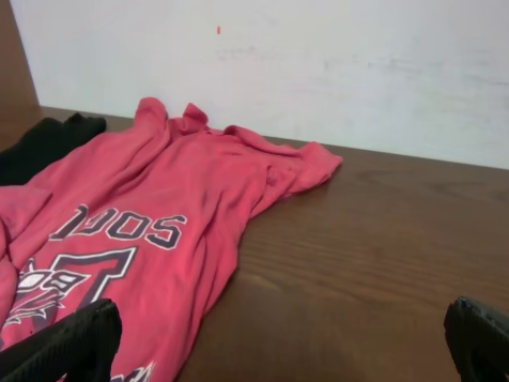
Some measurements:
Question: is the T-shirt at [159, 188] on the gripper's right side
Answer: no

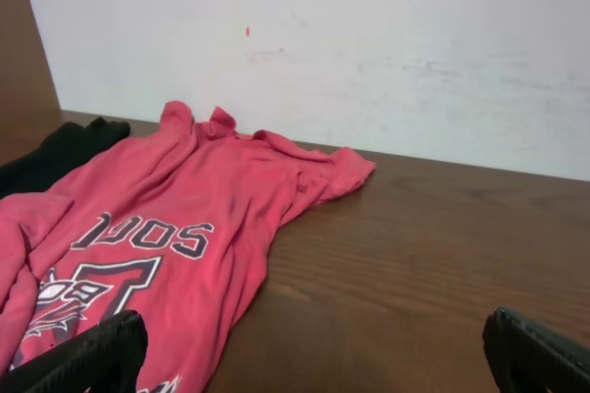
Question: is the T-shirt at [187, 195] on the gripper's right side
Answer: no

